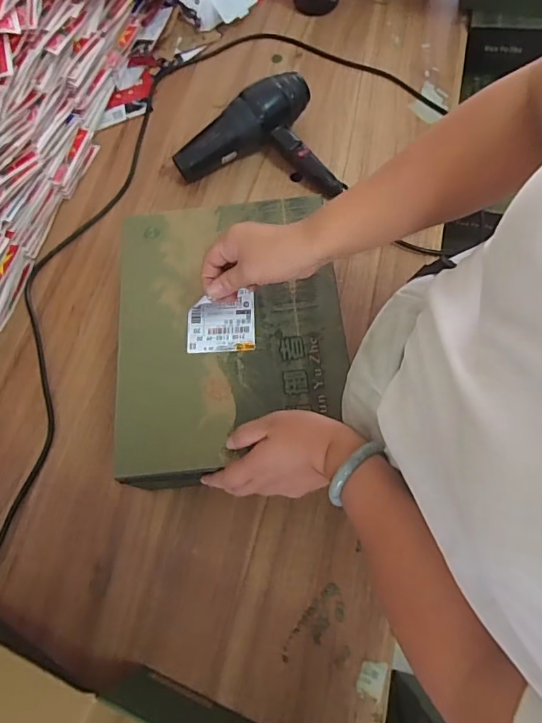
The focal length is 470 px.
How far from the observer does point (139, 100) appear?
833 mm

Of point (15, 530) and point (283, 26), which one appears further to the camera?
point (283, 26)

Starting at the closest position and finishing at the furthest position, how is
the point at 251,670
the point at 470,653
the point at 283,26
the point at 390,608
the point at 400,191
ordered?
the point at 470,653, the point at 390,608, the point at 400,191, the point at 251,670, the point at 283,26

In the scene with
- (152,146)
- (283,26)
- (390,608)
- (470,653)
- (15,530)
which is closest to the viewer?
(470,653)

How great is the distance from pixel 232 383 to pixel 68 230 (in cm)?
43.1

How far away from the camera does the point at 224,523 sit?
1.892ft

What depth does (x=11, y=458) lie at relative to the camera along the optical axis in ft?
2.035

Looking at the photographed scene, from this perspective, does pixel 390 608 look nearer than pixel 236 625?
Yes

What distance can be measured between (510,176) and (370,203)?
10.7cm

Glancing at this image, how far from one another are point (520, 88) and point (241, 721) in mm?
627

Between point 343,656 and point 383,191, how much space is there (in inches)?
18.98

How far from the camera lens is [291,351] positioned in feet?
1.701

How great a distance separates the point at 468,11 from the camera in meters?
0.858

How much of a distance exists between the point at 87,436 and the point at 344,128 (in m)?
0.629

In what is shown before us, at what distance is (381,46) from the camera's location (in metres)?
0.852

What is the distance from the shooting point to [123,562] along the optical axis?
57.1 centimetres

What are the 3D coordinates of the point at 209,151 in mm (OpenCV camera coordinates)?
(-97, -336, 734)

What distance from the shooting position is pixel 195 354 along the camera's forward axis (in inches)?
20.58

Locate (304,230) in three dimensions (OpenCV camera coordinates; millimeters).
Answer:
(29, -118, 415)

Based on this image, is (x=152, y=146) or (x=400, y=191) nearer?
(x=400, y=191)

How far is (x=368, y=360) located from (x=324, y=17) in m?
0.790

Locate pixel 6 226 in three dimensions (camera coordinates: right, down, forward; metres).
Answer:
(-0.368, -0.190, 0.647)

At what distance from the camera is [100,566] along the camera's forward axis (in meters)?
0.568
